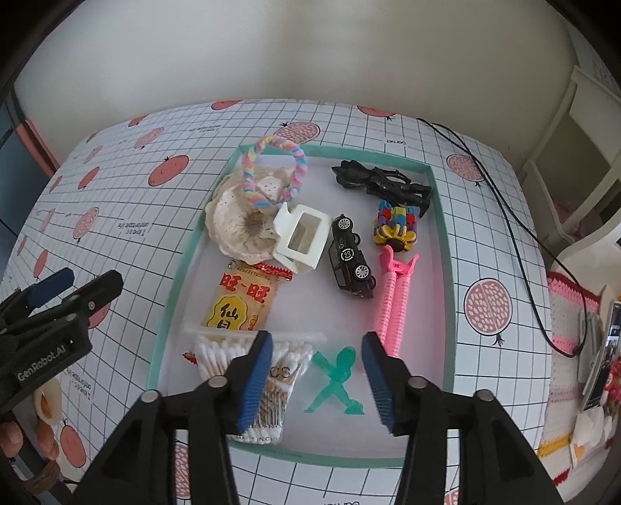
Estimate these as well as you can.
The surface at <281, 152> — depth? Report lengths in inches. Roughly is fine.
10

What's the z-distance of the teal tray at pixel <443, 253> from the camera? Report lengths in inches. Roughly is fine.
8

At what distance from the camera does the yellow snack packet at pixel <241, 303> appear? Report lengths in inches. Roughly is fine.
7

dist the surface at <509, 310> to the surface at <476, 323>? Report lengths in inches. Roughly is fine.
2

Quick one: depth of the colourful block toy at pixel <396, 225>? Report lengths in inches. Roughly is fine.
7

Find the depth of the surface at <294, 101>. Report lengths in inches. Roughly is fine.
14

Which has more distance from the camera: the surface at <509, 310> or the surface at <262, 418>?
surface at <509, 310>

